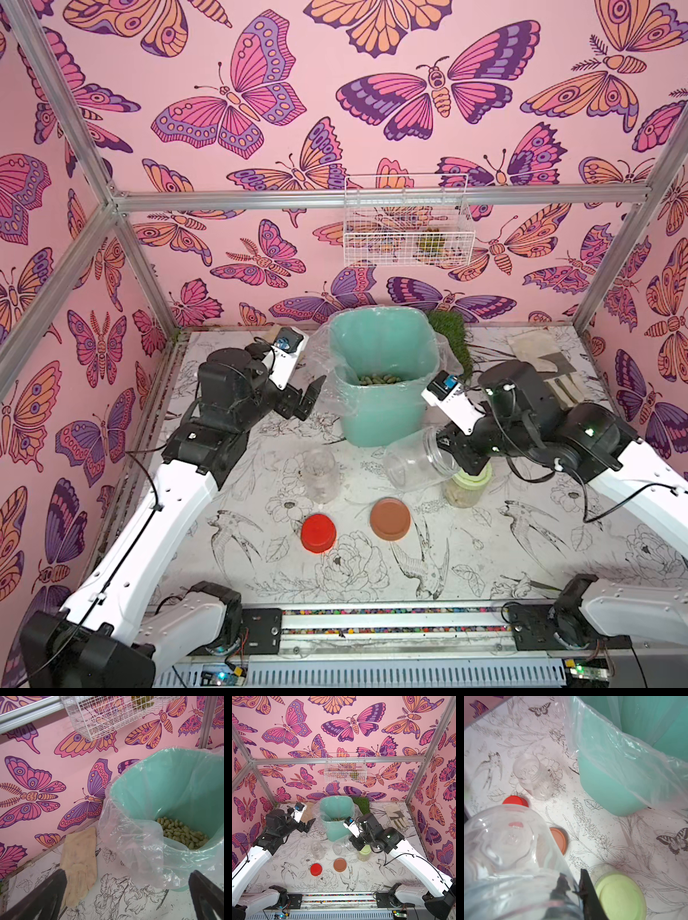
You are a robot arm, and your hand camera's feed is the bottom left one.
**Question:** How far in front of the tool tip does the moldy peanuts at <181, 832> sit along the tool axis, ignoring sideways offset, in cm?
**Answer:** About 26 centimetres.

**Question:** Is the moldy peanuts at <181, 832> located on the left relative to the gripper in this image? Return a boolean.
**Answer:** False

